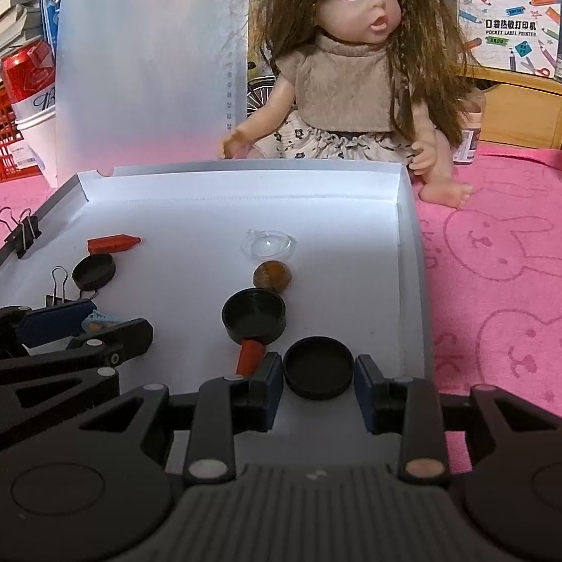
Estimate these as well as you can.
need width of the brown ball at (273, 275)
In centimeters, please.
2.1 cm
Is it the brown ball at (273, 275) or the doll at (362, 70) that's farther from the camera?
the doll
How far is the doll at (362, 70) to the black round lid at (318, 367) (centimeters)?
23.0 cm
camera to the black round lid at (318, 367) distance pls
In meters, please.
0.173 m
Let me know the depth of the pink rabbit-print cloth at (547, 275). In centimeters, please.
22.1 cm
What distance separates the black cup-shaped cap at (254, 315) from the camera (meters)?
0.194 m
